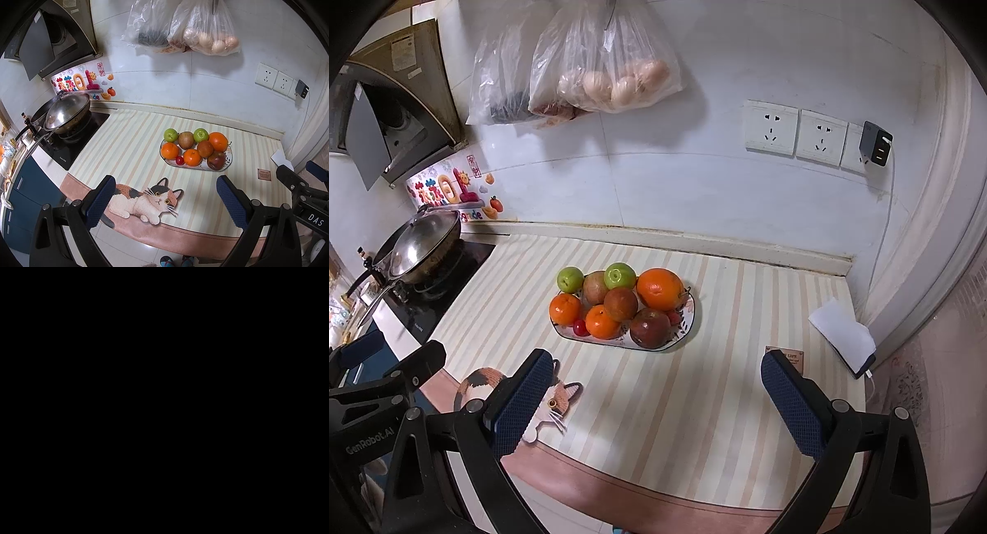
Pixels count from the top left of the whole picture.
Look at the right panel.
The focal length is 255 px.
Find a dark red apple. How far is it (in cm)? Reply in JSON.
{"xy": [649, 328], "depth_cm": 38.7}
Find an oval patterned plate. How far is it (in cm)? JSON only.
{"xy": [690, 319], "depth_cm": 43.3}
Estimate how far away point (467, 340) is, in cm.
46.7
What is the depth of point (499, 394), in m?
0.074
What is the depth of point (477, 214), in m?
0.738
